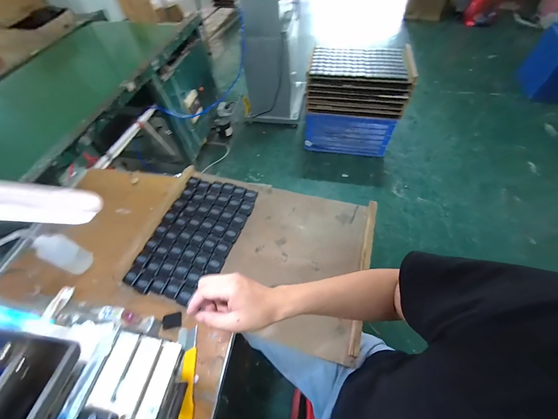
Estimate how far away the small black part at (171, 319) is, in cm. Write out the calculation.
Edges: (161, 320), (182, 320)
True span ≈ 4.6 cm
Apparent span = 182 - 161 = 21 px
Focal length ≈ 240 px
Depth = focal length * true span / apparent span = 240 * 4.6 / 21 = 52.6 cm
